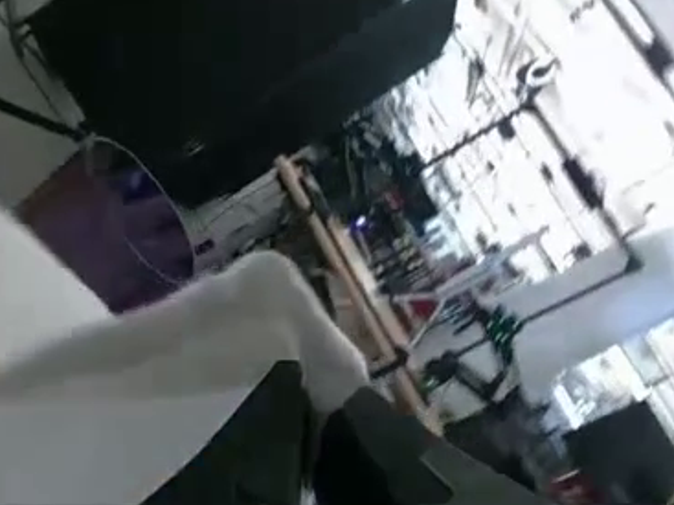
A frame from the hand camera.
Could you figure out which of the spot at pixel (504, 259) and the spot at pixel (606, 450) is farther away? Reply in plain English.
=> That would be the spot at pixel (504, 259).
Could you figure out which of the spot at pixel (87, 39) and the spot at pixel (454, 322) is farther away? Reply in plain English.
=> My answer is the spot at pixel (454, 322).
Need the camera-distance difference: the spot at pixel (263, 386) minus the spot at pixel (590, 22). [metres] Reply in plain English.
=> My estimate is -3.18 meters.
